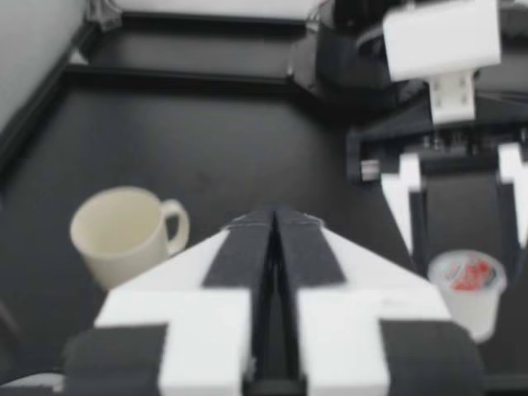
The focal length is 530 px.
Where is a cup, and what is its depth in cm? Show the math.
Pixel: (123, 235)
Opposite edges: (80, 254), (177, 201)
Apparent size = √((177 − 80)² + (254 − 201)²) = 111 px
Actual size ≈ 9.3 cm
Depth = focal length × actual size ÷ apparent size = 530 × 9.3 ÷ 111 = 44.4 cm
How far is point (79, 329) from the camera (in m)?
0.451
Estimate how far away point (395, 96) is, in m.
0.650
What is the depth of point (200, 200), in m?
0.556
